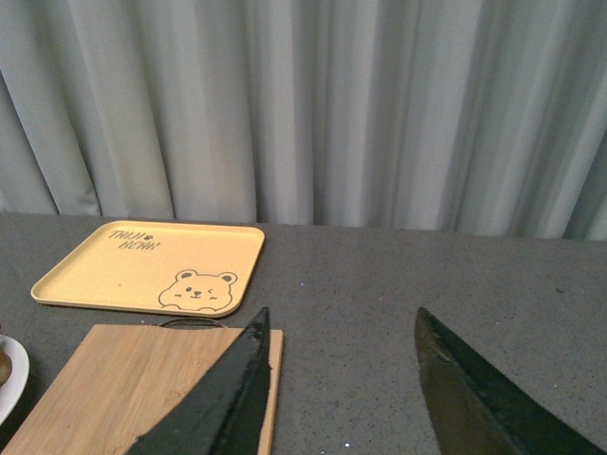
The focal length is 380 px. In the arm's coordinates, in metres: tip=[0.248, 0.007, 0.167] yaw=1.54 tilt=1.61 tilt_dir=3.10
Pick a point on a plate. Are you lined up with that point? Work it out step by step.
Plate: pixel (13, 386)
Spot straight below the gripper: below the picture
Gap right in the picture: about -0.315 m
Gap up in the picture: about 0.189 m
Picture right, in the arm's axes = (cos(yaw), sin(yaw)) = (cos(1.54), sin(1.54)) = (0.031, 1.000)
Picture up, in the arm's axes = (-sin(yaw), cos(yaw)) = (-1.000, 0.031)
Move = gap right * picture right + gap up * picture up = -0.315 * (0.031, 1.000) + 0.189 * (-1.000, 0.031) = (-0.199, -0.309) m
New position = tip + move = (0.248, 0.007) + (-0.199, -0.309) = (0.049, -0.302) m
Distance to move = sqrt((-0.199)^2 + (-0.309)^2) = 0.368 m
Lined up (within 0.02 m)? 0.368 >= 0.02, so no
